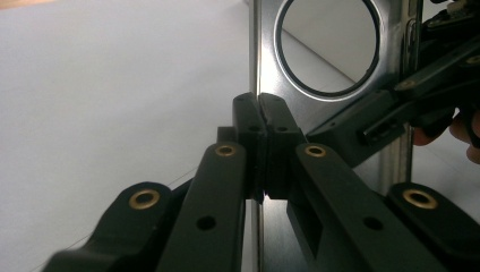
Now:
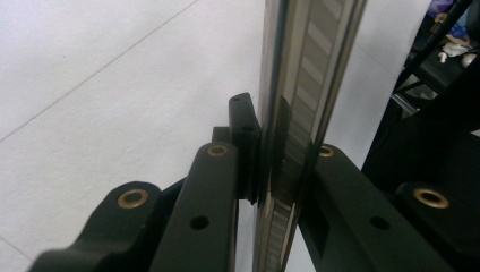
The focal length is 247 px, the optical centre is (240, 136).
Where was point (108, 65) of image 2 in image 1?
hidden
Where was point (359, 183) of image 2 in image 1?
on the gripper
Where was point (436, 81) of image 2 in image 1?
out of view
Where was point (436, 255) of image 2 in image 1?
on the gripper
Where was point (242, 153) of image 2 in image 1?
on the gripper
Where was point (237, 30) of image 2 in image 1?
hidden
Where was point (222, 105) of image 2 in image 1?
hidden
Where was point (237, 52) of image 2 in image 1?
hidden
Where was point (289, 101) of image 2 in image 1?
moved
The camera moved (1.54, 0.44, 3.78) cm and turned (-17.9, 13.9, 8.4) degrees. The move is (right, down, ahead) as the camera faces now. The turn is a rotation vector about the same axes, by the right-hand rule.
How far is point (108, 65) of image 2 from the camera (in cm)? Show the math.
In image 1: hidden, so can't triangulate
Estimated depth ≈ 16.9 cm
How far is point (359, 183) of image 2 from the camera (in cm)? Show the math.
In image 1: it moves with the camera, so can't triangulate
Estimated depth ≈ 6.8 cm
